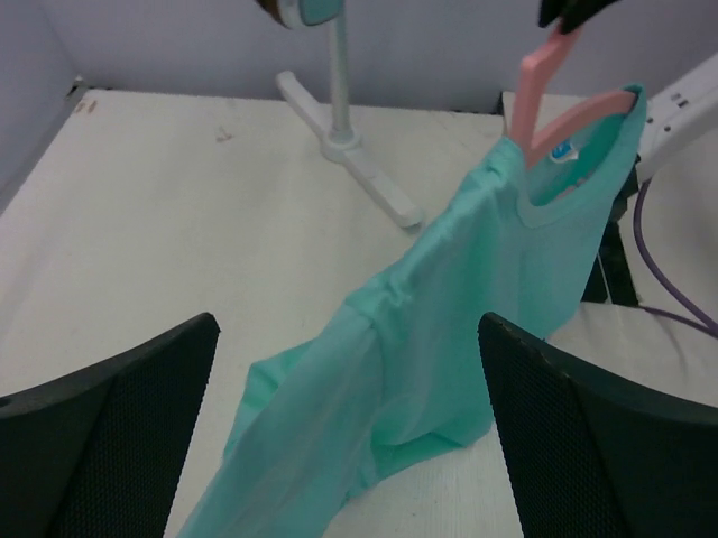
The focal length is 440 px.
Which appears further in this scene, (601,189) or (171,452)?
(601,189)

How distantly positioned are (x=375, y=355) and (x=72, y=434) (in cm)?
13.3

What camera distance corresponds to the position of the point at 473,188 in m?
0.208

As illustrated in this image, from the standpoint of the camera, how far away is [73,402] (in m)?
0.080

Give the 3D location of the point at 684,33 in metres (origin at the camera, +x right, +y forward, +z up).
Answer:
(0.476, 0.647, 0.358)

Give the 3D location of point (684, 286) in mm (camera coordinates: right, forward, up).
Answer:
(392, 531, -17)

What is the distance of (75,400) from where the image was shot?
8.0 cm

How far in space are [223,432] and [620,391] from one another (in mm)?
428

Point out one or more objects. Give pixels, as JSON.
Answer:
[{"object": "shirt", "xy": [449, 303]}, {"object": "hanger", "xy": [528, 99]}]

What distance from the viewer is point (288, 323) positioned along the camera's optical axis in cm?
50.3

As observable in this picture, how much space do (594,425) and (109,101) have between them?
0.853 metres

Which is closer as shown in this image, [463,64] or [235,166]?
[235,166]

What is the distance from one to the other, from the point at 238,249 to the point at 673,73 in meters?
0.736

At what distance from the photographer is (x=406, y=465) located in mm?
415

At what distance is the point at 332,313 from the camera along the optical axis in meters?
0.512

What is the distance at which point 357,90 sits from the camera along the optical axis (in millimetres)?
761

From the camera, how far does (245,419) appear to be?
43.8 centimetres

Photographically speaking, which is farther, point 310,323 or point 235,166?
point 235,166
